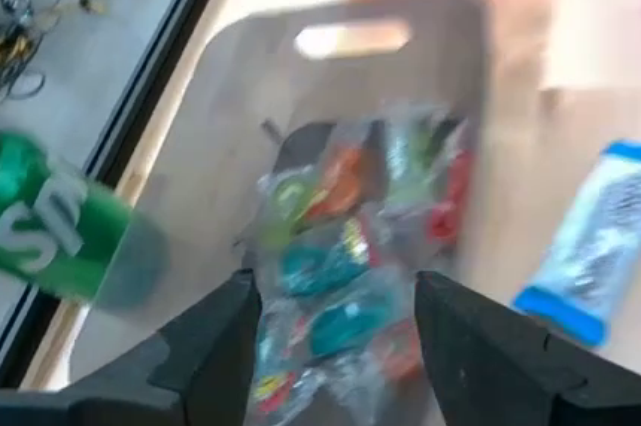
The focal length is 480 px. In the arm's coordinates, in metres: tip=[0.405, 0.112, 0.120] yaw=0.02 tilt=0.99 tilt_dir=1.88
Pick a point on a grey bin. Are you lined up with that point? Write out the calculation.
Grey bin: pixel (410, 55)
Going straight down, the gripper lands at: (436, 397)
Error right in the picture ~ 0.022 m, after correcting for the viewing angle (in raw pixels, the point is left of the landing spot)
Error up in the picture ~ 0.142 m
Picture right, in the arm's axes = (cos(yaw), sin(yaw)) = (cos(0.02), sin(0.02)) = (1.000, 0.020)
Picture up, in the arm's axes = (-sin(yaw), cos(yaw)) = (-0.020, 1.000)
Move = error right * picture right + error up * picture up = 0.022 * (1.000, 0.020) + 0.142 * (-0.020, 1.000) = (0.019, 0.142) m
Goal = tip + move = (0.405, 0.112) + (0.019, 0.142) = (0.424, 0.254) m
Length of the move = sqrt(0.019**2 + 0.142**2) = 0.143 m
Lined up (within 0.02 m)? 0.143 >= 0.02, so no
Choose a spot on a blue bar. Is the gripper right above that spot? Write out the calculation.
Blue bar: pixel (608, 239)
Going straight down, the gripper lands at: (436, 397)
Error right in the picture ~ 0.078 m
Error up in the picture ~ 0.048 m
Picture right, in the arm's axes = (cos(yaw), sin(yaw)) = (cos(0.02), sin(0.02)) = (1.000, 0.020)
Picture up, in the arm's axes = (-sin(yaw), cos(yaw)) = (-0.020, 1.000)
Move = error right * picture right + error up * picture up = 0.078 * (1.000, 0.020) + 0.048 * (-0.020, 1.000) = (0.077, 0.050) m
Goal = tip + move = (0.405, 0.112) + (0.077, 0.050) = (0.482, 0.162) m
Length of the move = sqrt(0.077**2 + 0.050**2) = 0.092 m
Lined up (within 0.02 m)? 0.092 >= 0.02, so no
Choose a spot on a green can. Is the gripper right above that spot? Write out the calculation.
Green can: pixel (14, 225)
Going straight down, the gripper lands at: (436, 397)
Error right in the picture ~ -0.157 m
Error up in the picture ~ 0.067 m
Picture right, in the arm's axes = (cos(yaw), sin(yaw)) = (cos(0.02), sin(0.02)) = (1.000, 0.020)
Picture up, in the arm's axes = (-sin(yaw), cos(yaw)) = (-0.020, 1.000)
Move = error right * picture right + error up * picture up = -0.157 * (1.000, 0.020) + 0.067 * (-0.020, 1.000) = (-0.158, 0.064) m
Goal = tip + move = (0.405, 0.112) + (-0.158, 0.064) = (0.247, 0.176) m
Length of the move = sqrt((-0.158)**2 + 0.064**2) = 0.170 m
Lined up (within 0.02 m)? 0.170 >= 0.02, so no
